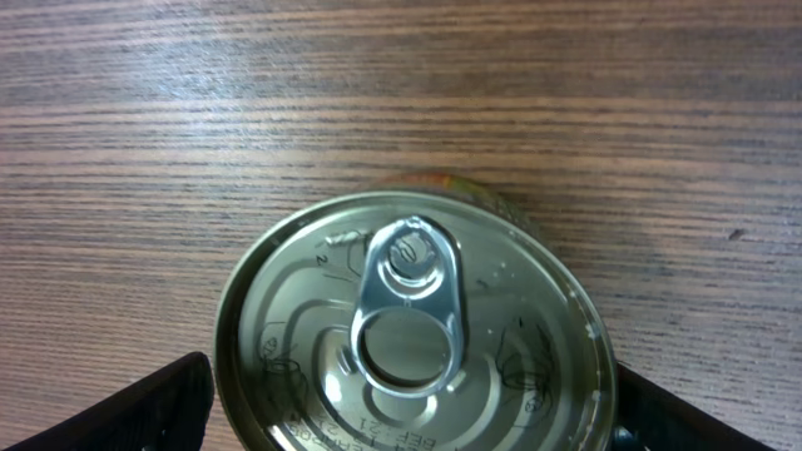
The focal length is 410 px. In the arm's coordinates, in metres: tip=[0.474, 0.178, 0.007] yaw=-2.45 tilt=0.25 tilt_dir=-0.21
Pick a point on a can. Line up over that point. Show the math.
Can: pixel (414, 340)
Where the gripper would land: (396, 373)
Error right in the picture ~ 0.006 m
Error up in the picture ~ 0.018 m
Picture right, in the arm's axes = (cos(yaw), sin(yaw)) = (cos(-2.45), sin(-2.45)) = (-0.770, -0.638)
Picture up, in the arm's axes = (-sin(yaw), cos(yaw)) = (0.638, -0.770)
Move = error right * picture right + error up * picture up = 0.006 * (-0.770, -0.638) + 0.018 * (0.638, -0.770) = (0.007, -0.018) m
Target = tip + move = (0.474, 0.178) + (0.007, -0.018) = (0.481, 0.160) m
Distance to move = sqrt(0.007**2 + (-0.018)**2) = 0.019 m
Lined up already (within 0.02 m)? 0.019 < 0.02, so yes
